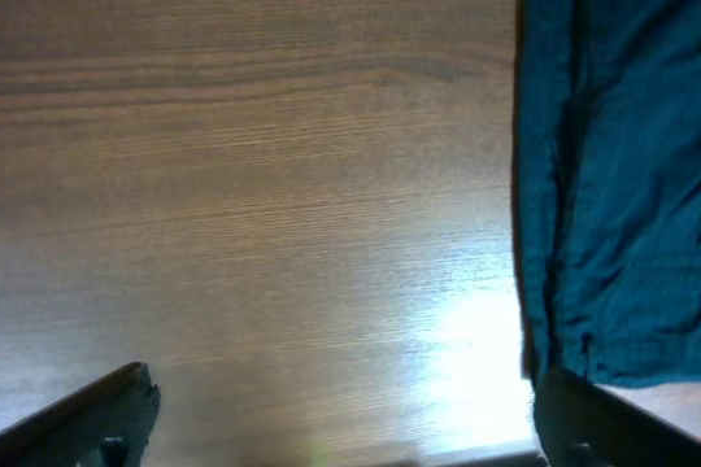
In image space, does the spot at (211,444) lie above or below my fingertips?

Below

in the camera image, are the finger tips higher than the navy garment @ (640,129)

No

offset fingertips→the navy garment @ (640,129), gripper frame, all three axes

Right by 19.3 centimetres, up by 1.9 centimetres and forward by 20.7 centimetres

